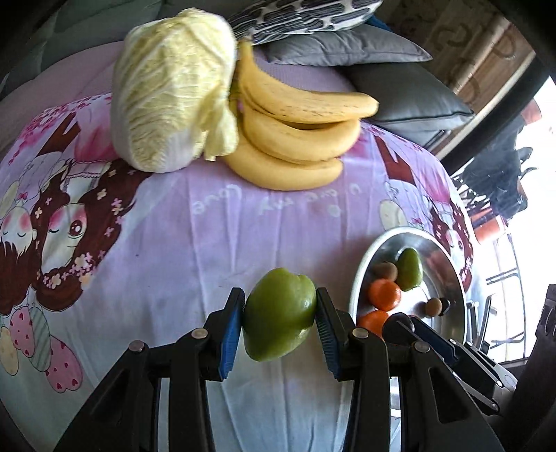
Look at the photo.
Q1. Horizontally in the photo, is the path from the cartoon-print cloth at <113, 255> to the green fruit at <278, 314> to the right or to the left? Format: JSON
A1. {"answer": "right"}

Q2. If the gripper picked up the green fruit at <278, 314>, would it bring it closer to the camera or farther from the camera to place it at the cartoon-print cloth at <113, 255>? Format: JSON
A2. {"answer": "farther"}

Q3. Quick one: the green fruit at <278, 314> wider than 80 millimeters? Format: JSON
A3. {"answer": false}

